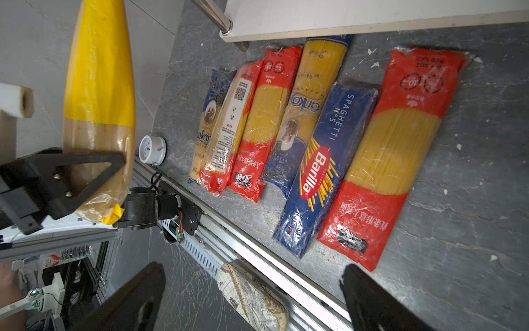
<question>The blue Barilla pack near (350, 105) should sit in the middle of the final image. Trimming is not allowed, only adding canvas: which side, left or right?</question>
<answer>right</answer>
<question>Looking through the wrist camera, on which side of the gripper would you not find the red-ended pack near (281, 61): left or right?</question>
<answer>left</answer>
